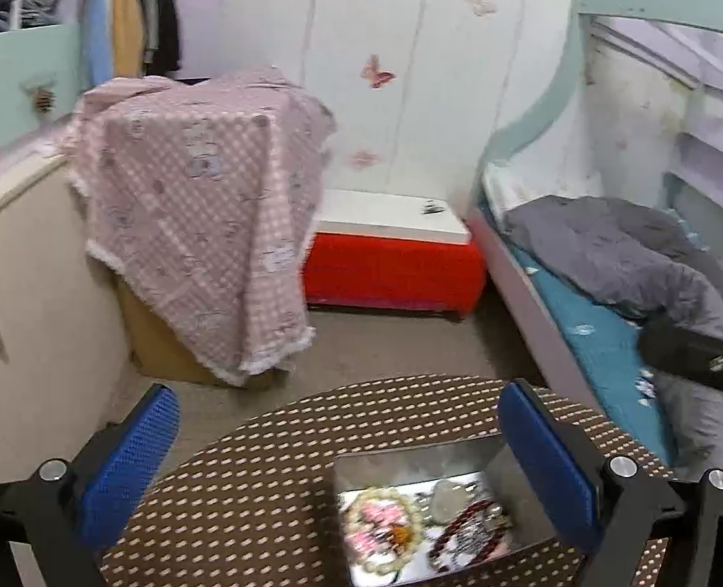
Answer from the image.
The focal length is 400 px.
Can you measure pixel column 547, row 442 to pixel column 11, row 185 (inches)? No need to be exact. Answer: 32
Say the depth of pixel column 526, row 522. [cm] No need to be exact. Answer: 24
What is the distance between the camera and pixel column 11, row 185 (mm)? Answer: 489
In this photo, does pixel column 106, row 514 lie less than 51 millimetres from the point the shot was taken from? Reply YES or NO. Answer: NO
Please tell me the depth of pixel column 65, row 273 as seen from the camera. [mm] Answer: 701
